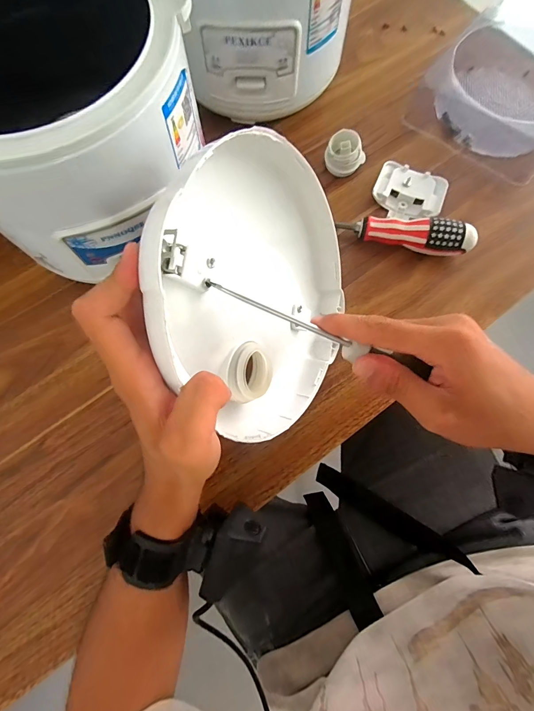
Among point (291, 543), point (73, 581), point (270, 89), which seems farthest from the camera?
point (291, 543)

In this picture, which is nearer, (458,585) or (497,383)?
(497,383)

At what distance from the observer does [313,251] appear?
317 mm

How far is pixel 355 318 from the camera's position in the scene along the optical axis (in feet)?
0.678

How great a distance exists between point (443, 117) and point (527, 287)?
9.39 inches

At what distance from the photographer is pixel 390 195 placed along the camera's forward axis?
0.384 meters

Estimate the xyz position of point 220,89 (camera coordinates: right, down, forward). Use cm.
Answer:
(-5.0, -28.8, 36.6)

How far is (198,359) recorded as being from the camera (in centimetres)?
22.0

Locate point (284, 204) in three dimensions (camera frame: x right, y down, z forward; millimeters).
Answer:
(14, -123, 276)

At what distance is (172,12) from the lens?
0.222m

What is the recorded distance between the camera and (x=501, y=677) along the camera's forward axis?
22.9 cm

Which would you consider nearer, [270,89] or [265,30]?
[265,30]

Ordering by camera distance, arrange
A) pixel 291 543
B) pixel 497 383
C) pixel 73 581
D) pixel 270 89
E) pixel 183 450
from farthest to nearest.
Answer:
pixel 291 543, pixel 270 89, pixel 73 581, pixel 497 383, pixel 183 450

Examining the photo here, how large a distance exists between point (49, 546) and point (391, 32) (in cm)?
73.6

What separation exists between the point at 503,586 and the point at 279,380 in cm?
26.3

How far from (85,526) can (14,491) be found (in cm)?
7.7

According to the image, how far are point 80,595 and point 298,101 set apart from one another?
549 millimetres

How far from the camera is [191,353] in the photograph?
216mm

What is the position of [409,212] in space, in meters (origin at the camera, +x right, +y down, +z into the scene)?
(0.160, -0.161, 0.382)

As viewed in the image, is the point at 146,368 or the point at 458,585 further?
the point at 458,585

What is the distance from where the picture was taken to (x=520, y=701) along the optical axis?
8.33 inches

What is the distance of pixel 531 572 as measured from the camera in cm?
38.3

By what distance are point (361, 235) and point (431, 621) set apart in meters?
0.372
